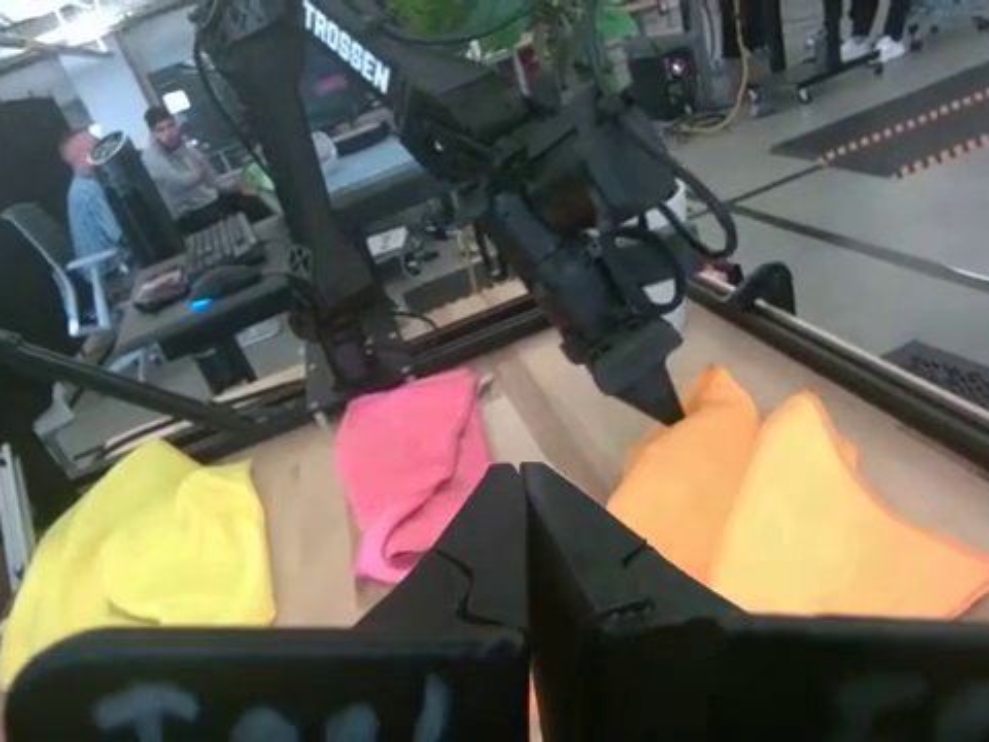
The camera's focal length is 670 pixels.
Straight-line distance, gripper fingertips to the white label at (345, 48)? (in cm)
44.7 cm.
